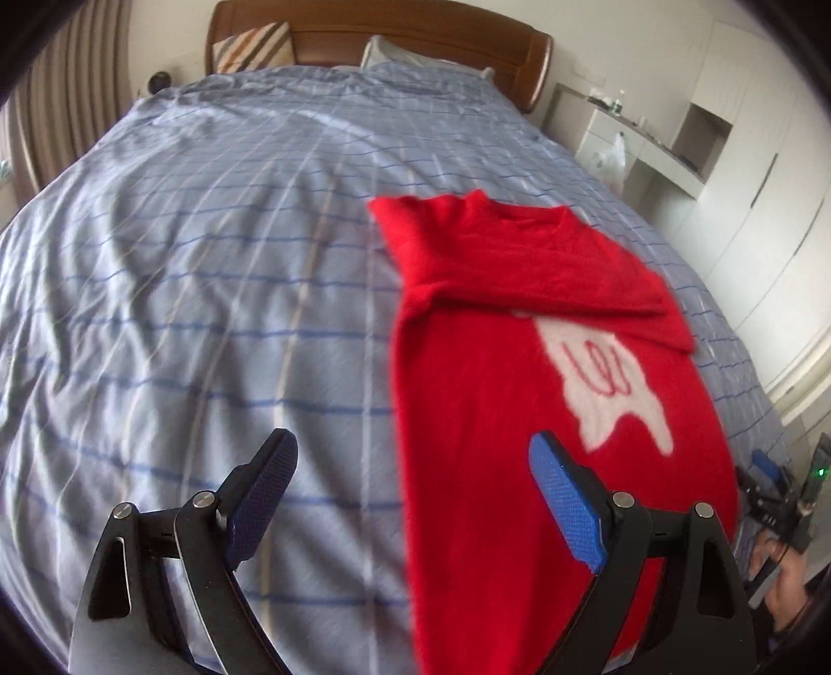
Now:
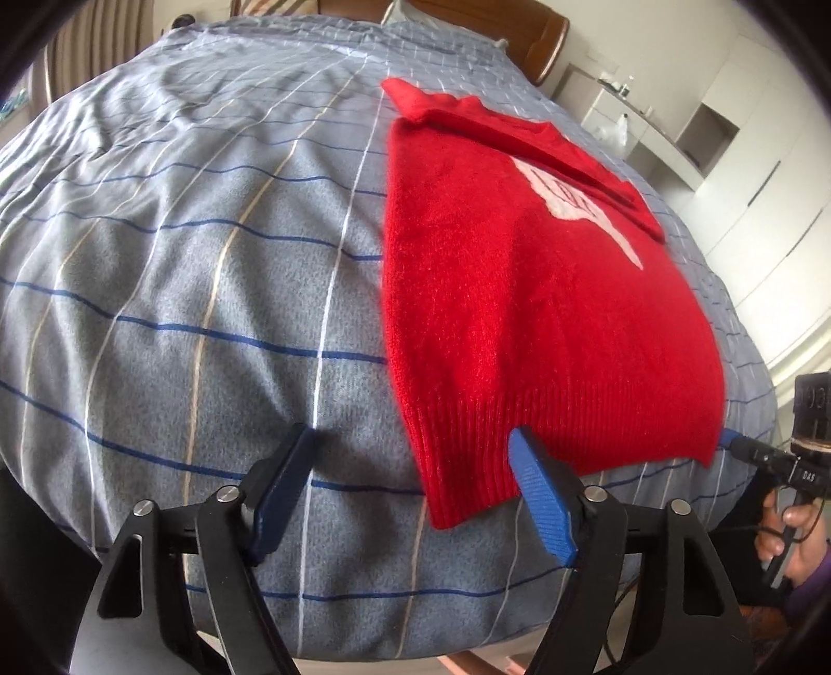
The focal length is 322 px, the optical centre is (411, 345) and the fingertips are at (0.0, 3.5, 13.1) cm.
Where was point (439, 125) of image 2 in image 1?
[449, 301]
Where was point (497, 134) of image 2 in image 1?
[520, 299]
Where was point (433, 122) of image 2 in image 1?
[442, 300]
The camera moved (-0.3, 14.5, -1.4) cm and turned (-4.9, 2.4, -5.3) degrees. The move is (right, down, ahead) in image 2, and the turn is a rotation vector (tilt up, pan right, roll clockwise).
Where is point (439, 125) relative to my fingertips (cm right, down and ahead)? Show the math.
In image 1: (449, 301)
Lens distortion: too large to triangulate
Depth ~ 23.2 cm
Right of the camera ~ 2.4 cm
Down from the camera ~ -19.2 cm
From the fingertips = (right, down, depth) - fingertips = (2.4, -19.2, 23.2) - (0.0, 3.5, 13.1) = (2.4, -22.7, 10.1) cm
If I closed now, would that point be between the fingertips? no
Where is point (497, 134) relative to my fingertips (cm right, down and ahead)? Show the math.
In image 1: (520, 299)
Lens distortion: too large to triangulate
Depth ~ 24.1 cm
Right of the camera ~ 7.9 cm
Down from the camera ~ -19.3 cm
From the fingertips = (right, down, depth) - fingertips = (7.9, -19.3, 24.1) - (0.0, 3.5, 13.1) = (7.9, -22.8, 11.0) cm
If I closed now, would that point be between the fingertips? no
